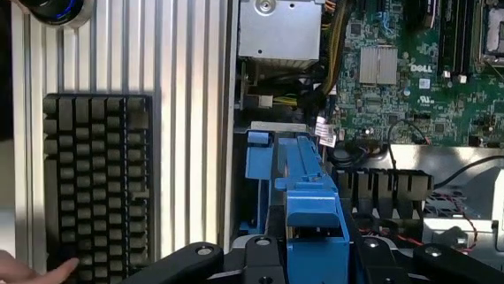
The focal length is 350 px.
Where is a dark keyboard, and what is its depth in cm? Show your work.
Location: (97, 148)
Opposite edges: (46, 202), (150, 202)
Apparent size = 150 - 46 = 104 px
Actual size ~ 12.1 cm
Distance = focal length * actual size / apparent size = 350 * 12.1 / 104 = 40.7 cm
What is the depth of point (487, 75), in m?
0.424
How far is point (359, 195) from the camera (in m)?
0.352
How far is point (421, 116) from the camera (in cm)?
42.1
